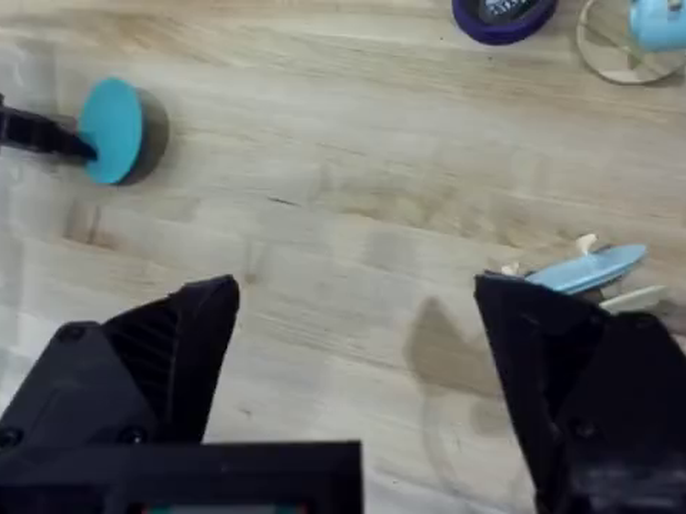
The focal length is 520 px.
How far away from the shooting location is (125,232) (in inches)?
22.80

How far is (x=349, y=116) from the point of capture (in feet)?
1.741

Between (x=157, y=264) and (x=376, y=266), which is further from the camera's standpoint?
(x=157, y=264)

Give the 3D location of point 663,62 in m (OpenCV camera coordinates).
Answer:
(0.284, -0.173, 0.453)

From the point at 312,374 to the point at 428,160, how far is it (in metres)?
0.235

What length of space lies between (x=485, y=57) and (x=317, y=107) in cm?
17.3

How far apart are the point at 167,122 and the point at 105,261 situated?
0.170 meters

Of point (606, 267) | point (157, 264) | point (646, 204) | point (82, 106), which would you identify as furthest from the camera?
point (82, 106)

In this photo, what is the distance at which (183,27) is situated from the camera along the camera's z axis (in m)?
0.597

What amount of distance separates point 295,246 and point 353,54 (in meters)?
0.208

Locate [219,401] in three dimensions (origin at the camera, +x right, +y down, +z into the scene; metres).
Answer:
(-0.123, 0.144, 0.525)

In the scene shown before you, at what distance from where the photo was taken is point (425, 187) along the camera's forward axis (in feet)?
1.644

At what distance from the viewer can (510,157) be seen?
19.07 inches

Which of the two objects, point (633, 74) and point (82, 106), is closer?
point (633, 74)

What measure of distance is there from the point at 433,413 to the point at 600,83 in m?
0.339

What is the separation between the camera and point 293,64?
0.555 meters

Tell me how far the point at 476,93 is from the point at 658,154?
0.558 feet

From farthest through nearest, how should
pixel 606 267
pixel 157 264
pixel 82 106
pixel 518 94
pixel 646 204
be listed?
pixel 82 106 → pixel 157 264 → pixel 518 94 → pixel 646 204 → pixel 606 267

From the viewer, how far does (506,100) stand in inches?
19.38

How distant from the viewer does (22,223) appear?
0.617m

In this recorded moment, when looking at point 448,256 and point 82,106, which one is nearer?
point 448,256

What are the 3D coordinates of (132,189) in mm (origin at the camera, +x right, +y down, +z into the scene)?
(-234, -76, 584)

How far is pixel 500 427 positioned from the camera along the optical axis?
455mm
